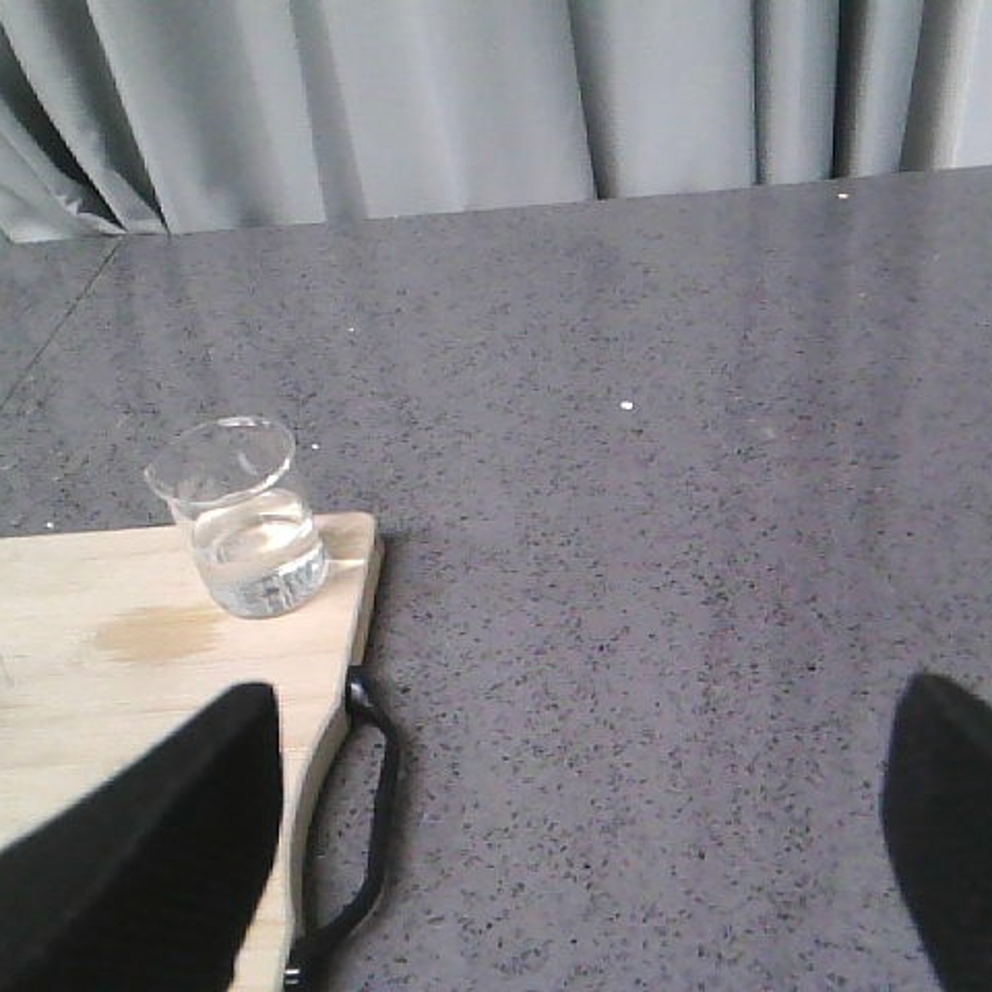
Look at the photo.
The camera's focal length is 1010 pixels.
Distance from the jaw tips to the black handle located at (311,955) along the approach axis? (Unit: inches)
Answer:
4.7 inches.
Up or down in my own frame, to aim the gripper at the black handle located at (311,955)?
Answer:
Down.
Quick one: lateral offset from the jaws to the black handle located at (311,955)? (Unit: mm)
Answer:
80 millimetres to the left.
